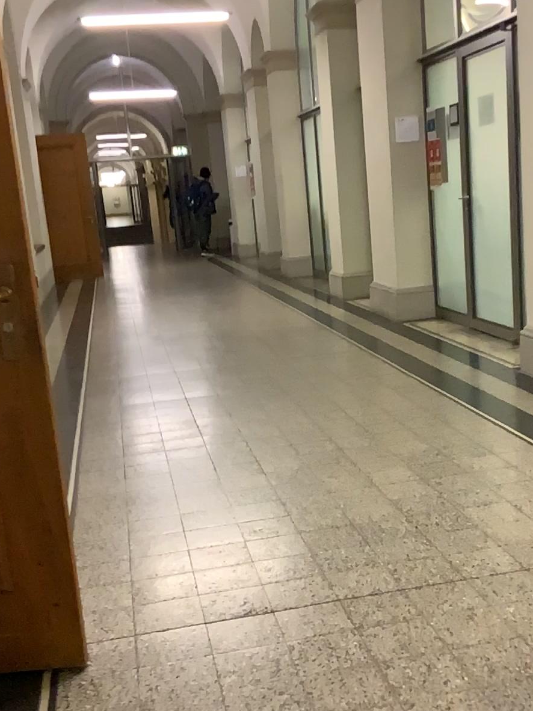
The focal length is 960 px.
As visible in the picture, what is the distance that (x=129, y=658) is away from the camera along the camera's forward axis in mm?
2585

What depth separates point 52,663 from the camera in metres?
2.52

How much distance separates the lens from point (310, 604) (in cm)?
283

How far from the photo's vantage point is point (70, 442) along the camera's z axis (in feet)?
15.6

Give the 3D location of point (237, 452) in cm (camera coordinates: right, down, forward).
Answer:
(-13, 45, 449)

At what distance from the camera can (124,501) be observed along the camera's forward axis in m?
3.90

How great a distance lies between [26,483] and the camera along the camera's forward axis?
2.47m

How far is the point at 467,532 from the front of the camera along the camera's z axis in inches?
130

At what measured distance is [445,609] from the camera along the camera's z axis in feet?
8.87

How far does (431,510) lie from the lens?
3.55 m
